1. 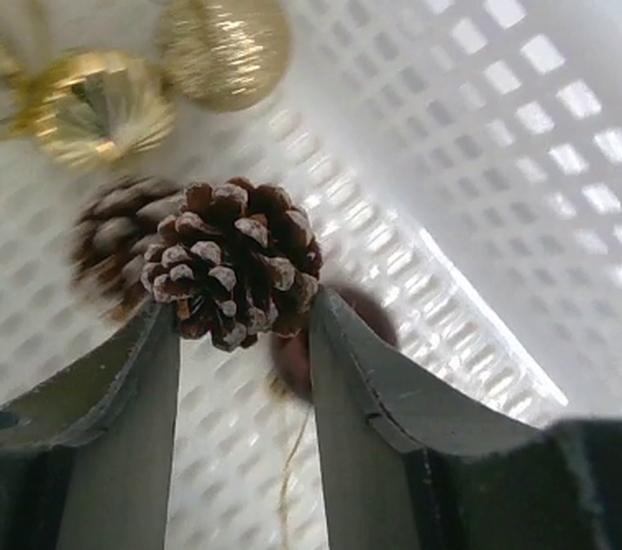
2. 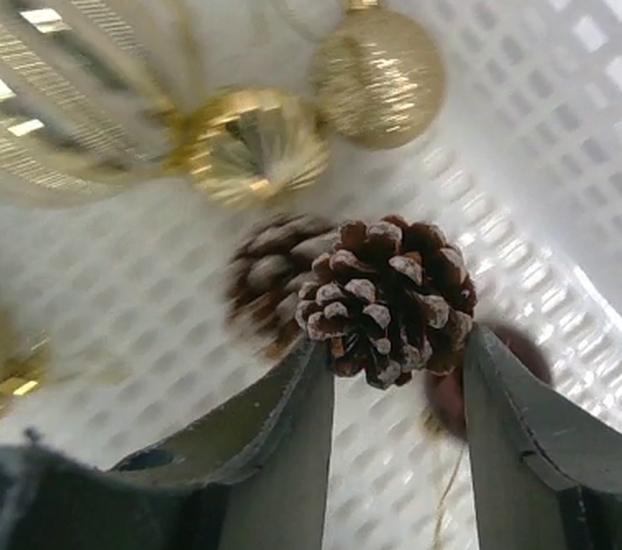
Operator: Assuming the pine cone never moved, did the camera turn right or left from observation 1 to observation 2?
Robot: left
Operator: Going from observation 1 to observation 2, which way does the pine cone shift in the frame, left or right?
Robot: right
